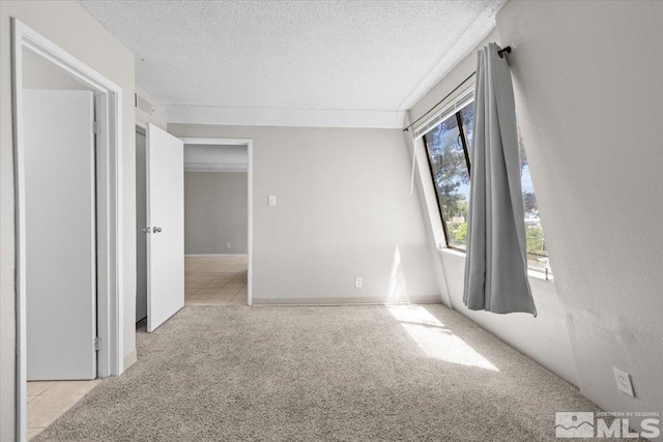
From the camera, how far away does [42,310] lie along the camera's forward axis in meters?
2.18

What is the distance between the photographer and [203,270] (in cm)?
665

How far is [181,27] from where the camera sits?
2.18 metres

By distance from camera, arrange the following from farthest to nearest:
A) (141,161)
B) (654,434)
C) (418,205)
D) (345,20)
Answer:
(418,205) → (141,161) → (345,20) → (654,434)

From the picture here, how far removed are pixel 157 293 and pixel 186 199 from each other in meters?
6.18

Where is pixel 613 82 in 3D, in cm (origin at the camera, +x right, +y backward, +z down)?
(109, -131, -54)

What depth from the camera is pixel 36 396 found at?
2016 mm

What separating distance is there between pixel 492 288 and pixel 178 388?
6.51 ft

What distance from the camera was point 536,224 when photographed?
2418 millimetres

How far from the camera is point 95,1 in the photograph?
1940mm

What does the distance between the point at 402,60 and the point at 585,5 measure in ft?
4.60

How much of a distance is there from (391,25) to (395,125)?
6.26 feet

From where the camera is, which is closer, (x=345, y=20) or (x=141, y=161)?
(x=345, y=20)

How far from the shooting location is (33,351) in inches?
86.7

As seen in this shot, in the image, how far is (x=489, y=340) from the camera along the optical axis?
2.88 m

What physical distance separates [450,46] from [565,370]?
231 cm

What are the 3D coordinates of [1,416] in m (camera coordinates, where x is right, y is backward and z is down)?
(-1.38, -1.41, 0.82)

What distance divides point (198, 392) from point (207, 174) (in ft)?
25.6

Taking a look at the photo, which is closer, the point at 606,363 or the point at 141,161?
the point at 606,363

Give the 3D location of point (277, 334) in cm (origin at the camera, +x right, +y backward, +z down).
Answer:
(-49, -304, 102)

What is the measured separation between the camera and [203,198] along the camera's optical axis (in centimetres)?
902

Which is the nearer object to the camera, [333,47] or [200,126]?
[333,47]

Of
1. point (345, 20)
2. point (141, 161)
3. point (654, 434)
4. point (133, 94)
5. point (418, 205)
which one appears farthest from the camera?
point (418, 205)
